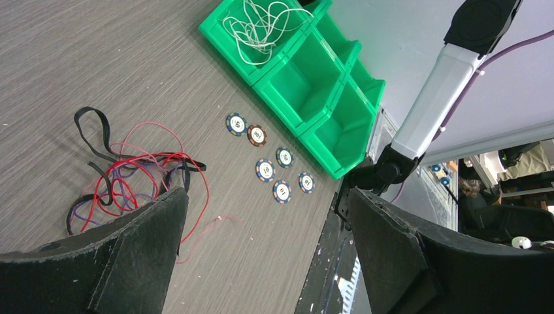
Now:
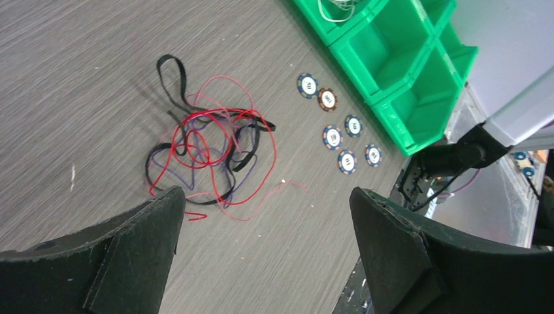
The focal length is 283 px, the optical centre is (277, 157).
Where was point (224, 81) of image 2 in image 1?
[151, 127]
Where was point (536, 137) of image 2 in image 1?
[444, 150]
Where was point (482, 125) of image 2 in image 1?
[390, 145]
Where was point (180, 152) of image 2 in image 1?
[106, 202]
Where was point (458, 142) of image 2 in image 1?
[377, 162]
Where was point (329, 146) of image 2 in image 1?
[263, 178]
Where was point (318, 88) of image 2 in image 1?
[247, 126]
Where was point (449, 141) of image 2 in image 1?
[374, 162]
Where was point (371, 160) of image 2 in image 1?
[305, 187]
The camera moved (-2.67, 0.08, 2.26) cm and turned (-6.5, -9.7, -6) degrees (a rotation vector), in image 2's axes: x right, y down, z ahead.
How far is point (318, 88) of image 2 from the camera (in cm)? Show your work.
Match in image 1: (247, 126)
Lens distortion: small
Without the rotation = (247, 126) rotated by (6.5, 9.7, 6) degrees = (300, 93)
Shift in x = 300 - 318 = -18 px
Pixels from centre = 300 - 277 = 23 px
Depth = (focal length * move right - pixels from centre * move ahead) / shift = (283 * (-2.67) - 23 * 2.26) / (-18) = (-755.61 - 51.98) / (-18) = -807.59 / (-18) = 44.9 cm
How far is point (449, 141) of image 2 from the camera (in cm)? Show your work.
Match in image 1: (374, 162)
Lens distortion: small
Without the rotation = (374, 162) rotated by (6.5, 9.7, 6) degrees = (432, 143)
Shift in x = 432 - 449 = -17 px
Pixels from centre = 432 - 277 = 155 px
Depth = (focal length * move right - pixels from centre * move ahead) / shift = (283 * (-2.67) - 155 * 2.26) / (-17) = (-755.61 - 350.3) / (-17) = -1105.91 / (-17) = 65.1 cm
